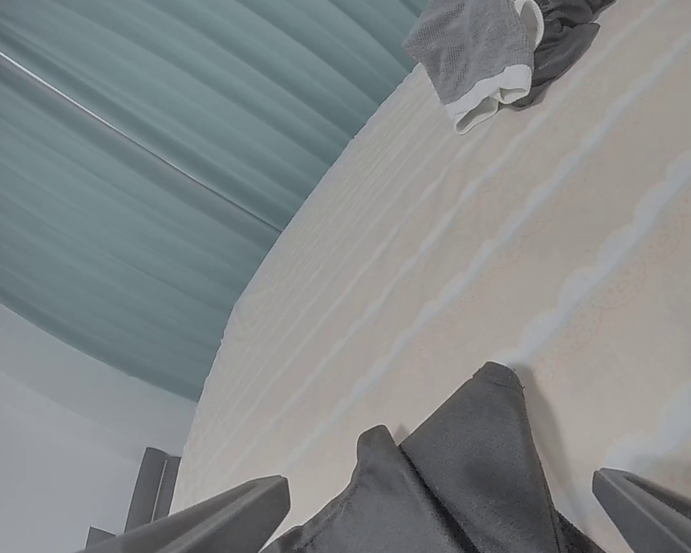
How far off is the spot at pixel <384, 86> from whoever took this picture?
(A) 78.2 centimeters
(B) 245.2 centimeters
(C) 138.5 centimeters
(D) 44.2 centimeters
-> C
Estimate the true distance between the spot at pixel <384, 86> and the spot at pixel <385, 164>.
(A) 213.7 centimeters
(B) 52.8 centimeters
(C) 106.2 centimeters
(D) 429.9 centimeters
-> C
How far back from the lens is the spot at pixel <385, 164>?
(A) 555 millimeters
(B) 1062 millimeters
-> A
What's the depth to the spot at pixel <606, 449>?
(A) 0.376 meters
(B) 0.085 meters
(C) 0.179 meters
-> B
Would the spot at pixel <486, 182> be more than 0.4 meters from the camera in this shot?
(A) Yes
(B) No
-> B
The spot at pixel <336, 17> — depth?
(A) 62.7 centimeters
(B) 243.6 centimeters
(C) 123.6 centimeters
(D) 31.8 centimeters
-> C
